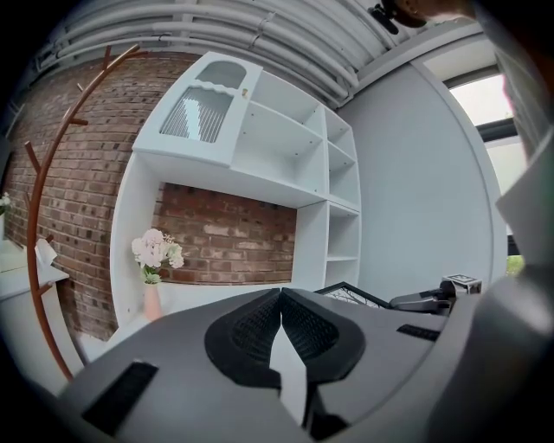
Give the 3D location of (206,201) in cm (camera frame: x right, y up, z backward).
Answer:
(-36.1, 10.5, -59.9)

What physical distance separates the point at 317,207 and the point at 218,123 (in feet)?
1.697

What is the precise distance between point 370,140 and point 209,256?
1.522 metres

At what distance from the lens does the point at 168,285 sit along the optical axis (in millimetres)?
420

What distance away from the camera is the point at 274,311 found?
3.74 inches

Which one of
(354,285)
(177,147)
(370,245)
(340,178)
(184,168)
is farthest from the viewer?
(370,245)

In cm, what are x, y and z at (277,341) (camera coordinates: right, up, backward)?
(-0.5, -36.9, -32.3)

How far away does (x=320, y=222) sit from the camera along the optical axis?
0.568 meters

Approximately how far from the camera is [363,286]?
0.874 meters

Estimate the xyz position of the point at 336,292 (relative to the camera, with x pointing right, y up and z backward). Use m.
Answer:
(0.125, -0.153, -0.254)

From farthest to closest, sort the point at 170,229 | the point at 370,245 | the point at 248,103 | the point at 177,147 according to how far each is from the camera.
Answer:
the point at 370,245 > the point at 170,229 > the point at 248,103 > the point at 177,147

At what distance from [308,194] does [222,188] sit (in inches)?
14.02

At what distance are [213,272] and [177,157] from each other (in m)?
0.528

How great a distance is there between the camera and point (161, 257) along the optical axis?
0.267m

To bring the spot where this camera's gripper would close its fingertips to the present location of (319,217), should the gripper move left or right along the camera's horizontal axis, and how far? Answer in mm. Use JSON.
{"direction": "right", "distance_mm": 176}

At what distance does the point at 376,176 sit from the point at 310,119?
26.94 inches

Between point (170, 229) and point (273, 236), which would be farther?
point (273, 236)

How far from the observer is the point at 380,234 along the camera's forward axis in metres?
0.831

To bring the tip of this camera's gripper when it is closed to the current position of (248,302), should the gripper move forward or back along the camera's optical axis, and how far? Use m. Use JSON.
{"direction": "back", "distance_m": 0.029}

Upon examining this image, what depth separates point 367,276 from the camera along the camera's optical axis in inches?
33.94

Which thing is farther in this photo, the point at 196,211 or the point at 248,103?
the point at 196,211

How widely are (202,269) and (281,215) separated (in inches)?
20.61

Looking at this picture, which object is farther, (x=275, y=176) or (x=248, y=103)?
(x=275, y=176)

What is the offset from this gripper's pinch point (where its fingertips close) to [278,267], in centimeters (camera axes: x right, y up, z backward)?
(-1.3, -21.9, -64.8)

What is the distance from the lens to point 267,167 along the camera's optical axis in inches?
27.20

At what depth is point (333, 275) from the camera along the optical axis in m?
0.755

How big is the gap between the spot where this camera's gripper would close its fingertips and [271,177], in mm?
375
